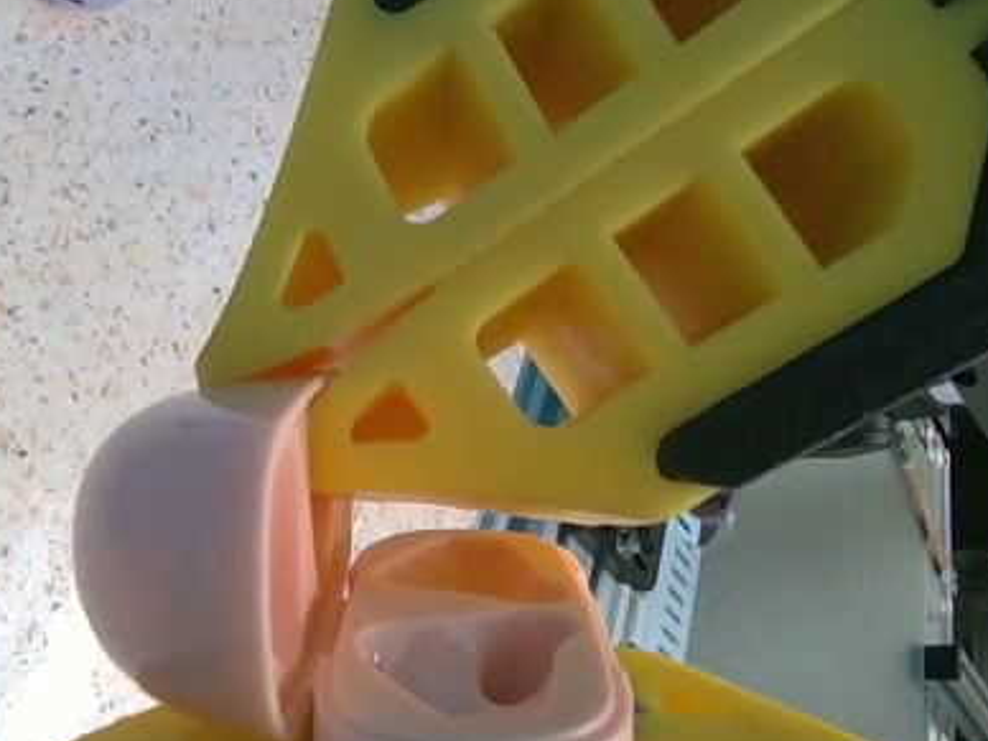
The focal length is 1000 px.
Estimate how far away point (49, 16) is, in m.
0.291
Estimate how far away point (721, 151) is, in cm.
7.2
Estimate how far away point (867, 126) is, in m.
0.072
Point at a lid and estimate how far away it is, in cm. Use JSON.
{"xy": [210, 551], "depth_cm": 6.0}
